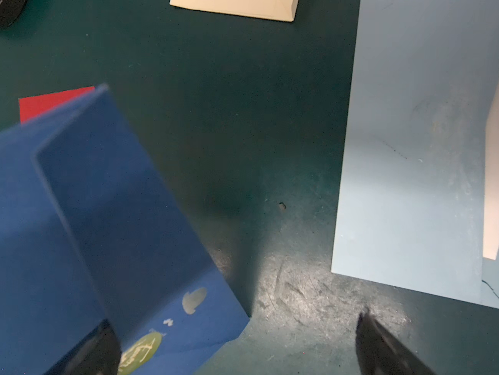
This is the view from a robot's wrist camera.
Is the gold seal at pixel (x=142, y=354) less than 120 mm from where the fingers end?
Yes.

Please report the distance between the fingertips and the light blue envelope at pixel (x=416, y=141). Answer in mm. Roughly is fine. Number only.
168

